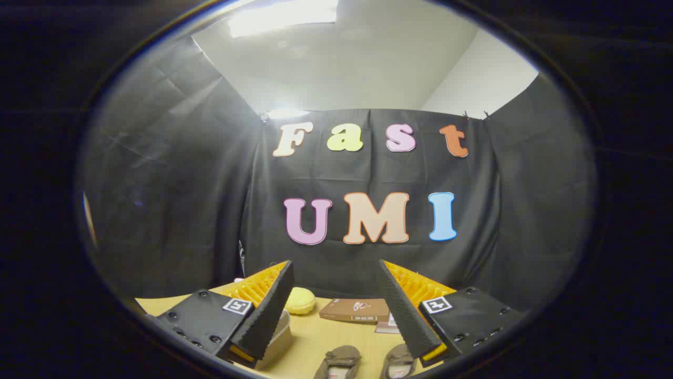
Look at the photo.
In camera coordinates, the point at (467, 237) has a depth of 74.8 cm.
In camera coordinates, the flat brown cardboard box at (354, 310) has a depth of 51.9 cm.
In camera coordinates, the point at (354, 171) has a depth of 104.3 cm.
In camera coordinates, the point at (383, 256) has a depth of 86.8 cm.
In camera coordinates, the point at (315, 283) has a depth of 89.7 cm.
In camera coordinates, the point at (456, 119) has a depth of 94.3 cm.
